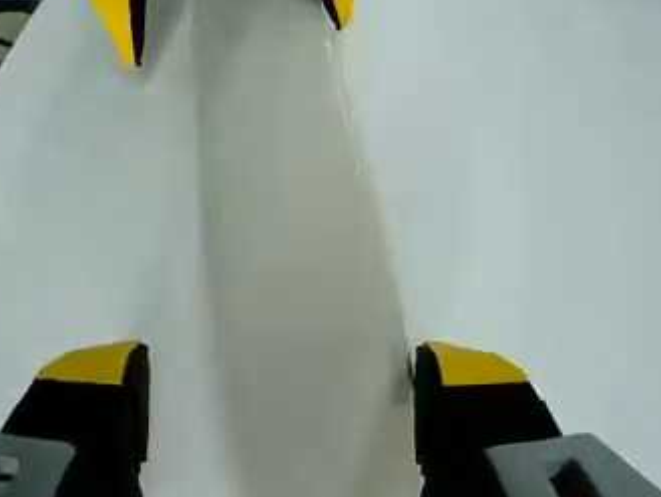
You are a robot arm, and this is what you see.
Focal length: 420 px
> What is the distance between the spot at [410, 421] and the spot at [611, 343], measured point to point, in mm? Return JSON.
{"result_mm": 104}
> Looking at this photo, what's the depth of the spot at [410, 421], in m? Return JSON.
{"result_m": 0.135}
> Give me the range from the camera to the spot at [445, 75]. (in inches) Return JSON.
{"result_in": 7.3}
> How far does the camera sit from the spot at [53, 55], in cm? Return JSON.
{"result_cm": 17.0}
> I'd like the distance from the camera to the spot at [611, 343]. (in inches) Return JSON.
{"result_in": 6.3}
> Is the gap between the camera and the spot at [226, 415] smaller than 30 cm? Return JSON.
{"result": true}
